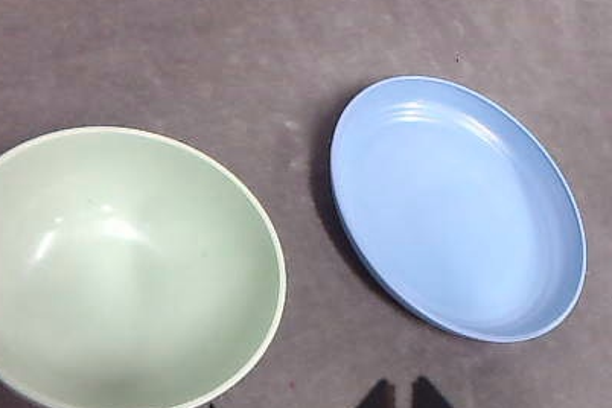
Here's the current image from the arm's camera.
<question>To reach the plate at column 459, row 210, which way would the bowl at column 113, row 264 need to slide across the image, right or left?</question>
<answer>Right.</answer>
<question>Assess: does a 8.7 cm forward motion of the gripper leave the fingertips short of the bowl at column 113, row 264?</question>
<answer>Yes.</answer>
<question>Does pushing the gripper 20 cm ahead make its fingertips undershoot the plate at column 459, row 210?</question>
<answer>Yes.</answer>
